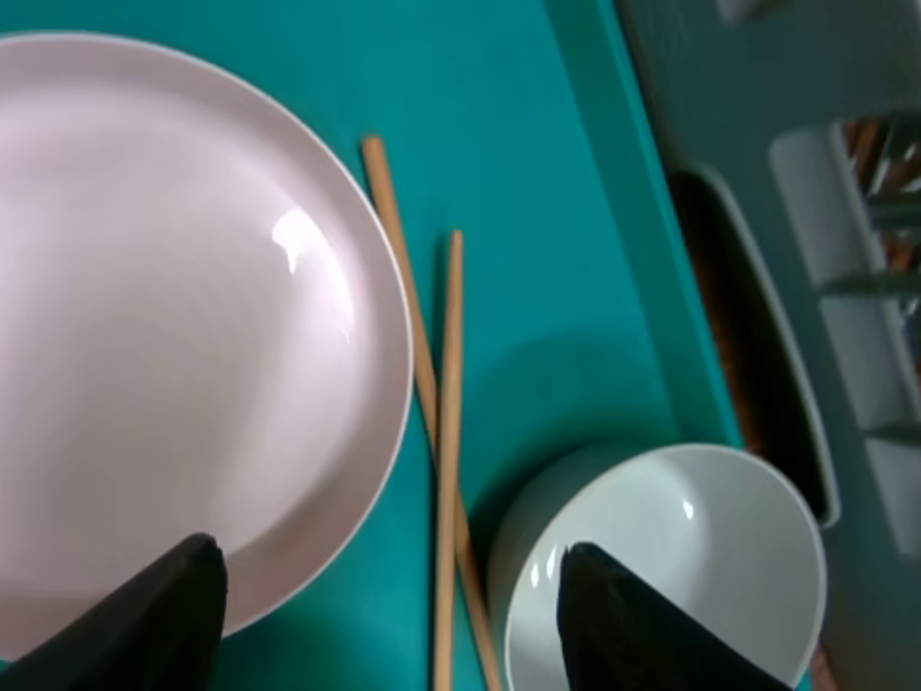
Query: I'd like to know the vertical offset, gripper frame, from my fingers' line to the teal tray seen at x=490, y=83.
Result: up: 59 millimetres
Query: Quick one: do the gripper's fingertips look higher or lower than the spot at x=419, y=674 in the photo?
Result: higher
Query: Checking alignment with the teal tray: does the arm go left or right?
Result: right
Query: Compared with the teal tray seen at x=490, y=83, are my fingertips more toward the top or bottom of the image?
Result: bottom
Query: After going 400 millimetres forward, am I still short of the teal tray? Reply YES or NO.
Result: NO
